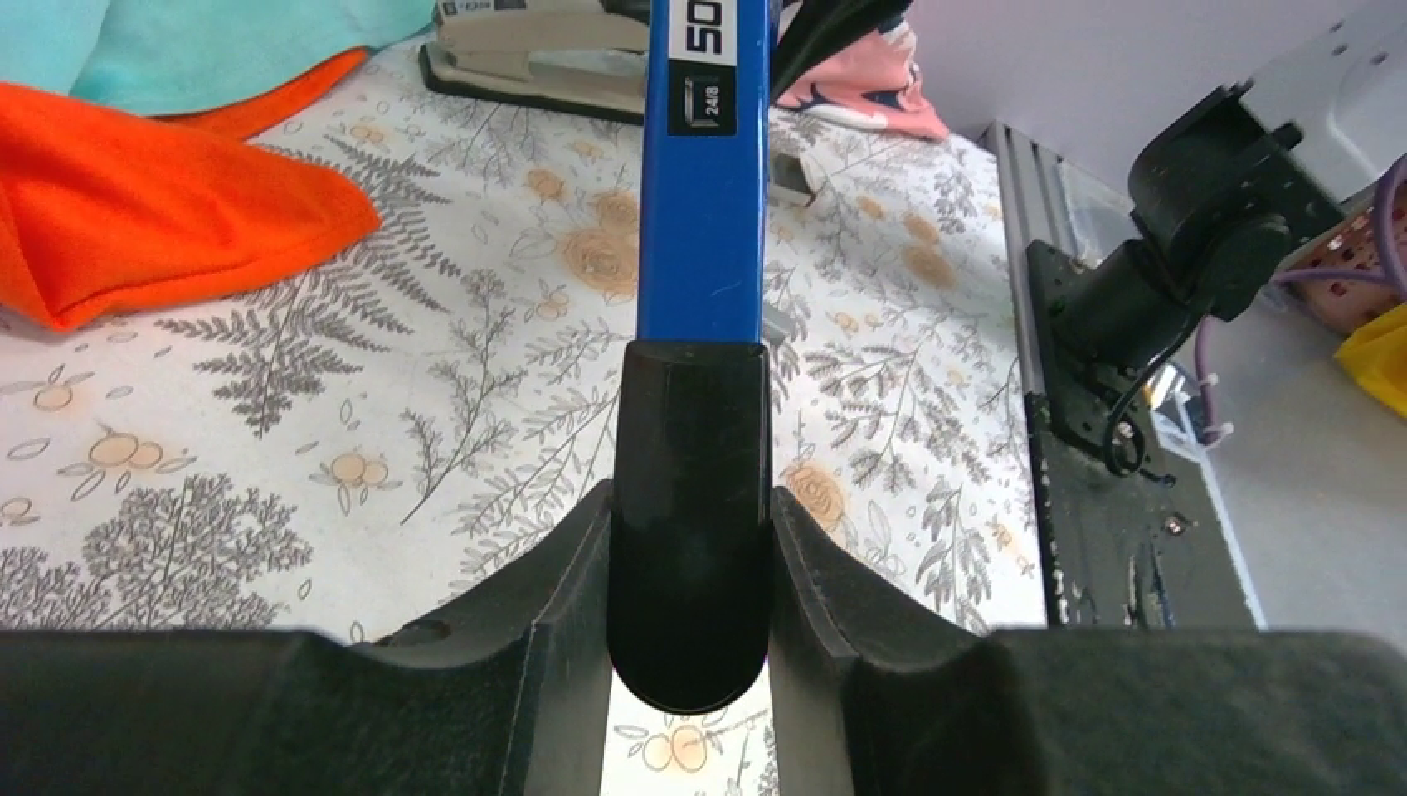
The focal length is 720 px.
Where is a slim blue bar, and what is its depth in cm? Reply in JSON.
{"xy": [710, 33], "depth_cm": 13.4}
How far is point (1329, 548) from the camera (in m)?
0.427
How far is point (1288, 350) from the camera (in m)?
0.603
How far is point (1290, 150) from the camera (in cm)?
32.8
